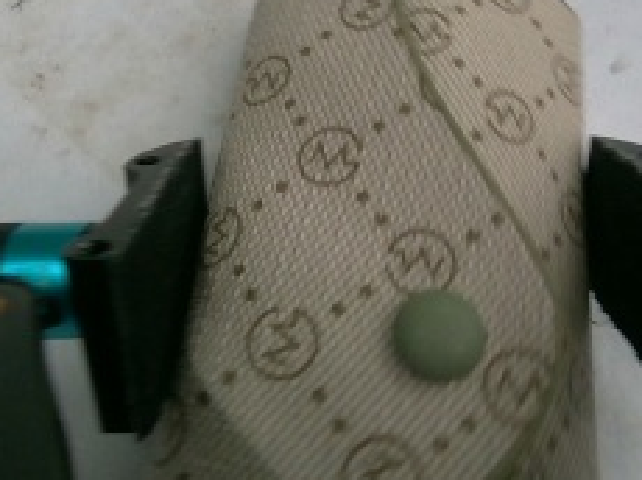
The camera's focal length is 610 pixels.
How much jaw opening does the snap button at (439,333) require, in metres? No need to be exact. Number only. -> 0.01
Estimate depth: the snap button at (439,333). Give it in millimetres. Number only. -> 72
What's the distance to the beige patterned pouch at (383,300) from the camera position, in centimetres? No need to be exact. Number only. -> 7
